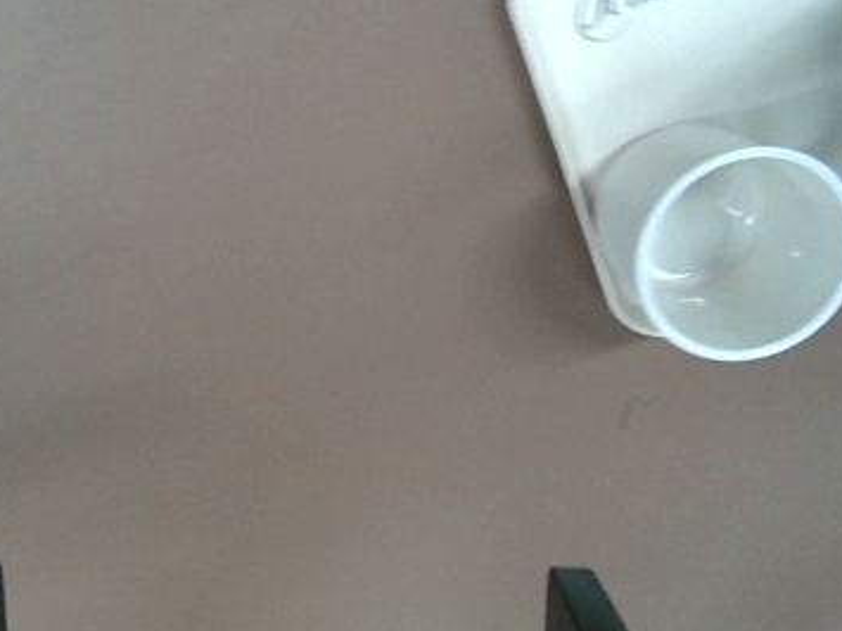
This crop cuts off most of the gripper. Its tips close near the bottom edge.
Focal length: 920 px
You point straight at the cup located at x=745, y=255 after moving 0.22m to the right and 0.04m up.
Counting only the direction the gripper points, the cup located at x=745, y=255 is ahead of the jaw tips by 0.31m.
